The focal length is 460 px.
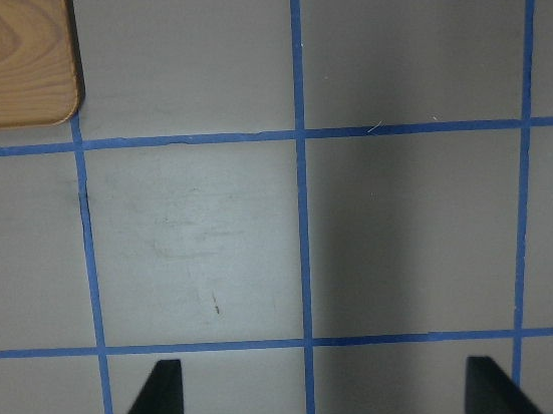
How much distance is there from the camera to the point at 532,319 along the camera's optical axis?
524 millimetres

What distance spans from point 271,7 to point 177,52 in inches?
4.28

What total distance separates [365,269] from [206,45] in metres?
0.297

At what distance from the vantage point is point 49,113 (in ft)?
1.629

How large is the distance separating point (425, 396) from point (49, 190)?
48.8 centimetres

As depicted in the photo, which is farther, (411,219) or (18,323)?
(18,323)

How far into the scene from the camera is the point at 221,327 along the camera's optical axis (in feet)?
1.762

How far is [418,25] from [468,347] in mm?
363

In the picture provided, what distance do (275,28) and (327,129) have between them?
0.387ft

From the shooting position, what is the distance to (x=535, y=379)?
1.761 feet

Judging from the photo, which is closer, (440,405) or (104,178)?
(104,178)

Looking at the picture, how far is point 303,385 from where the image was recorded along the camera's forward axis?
21.51 inches

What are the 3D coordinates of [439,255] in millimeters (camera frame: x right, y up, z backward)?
(181, -54, -515)

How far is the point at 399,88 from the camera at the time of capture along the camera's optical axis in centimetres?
48.5

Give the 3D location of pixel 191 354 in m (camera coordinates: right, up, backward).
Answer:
(-0.099, -0.171, -0.544)

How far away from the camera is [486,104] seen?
0.485 metres

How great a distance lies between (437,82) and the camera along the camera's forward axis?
0.483 meters

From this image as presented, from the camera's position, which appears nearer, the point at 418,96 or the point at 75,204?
the point at 418,96

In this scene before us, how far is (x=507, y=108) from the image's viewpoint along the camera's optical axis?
0.485 meters

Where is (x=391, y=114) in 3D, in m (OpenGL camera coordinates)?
(0.123, 0.098, -0.490)

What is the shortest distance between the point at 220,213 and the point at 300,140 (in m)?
0.119
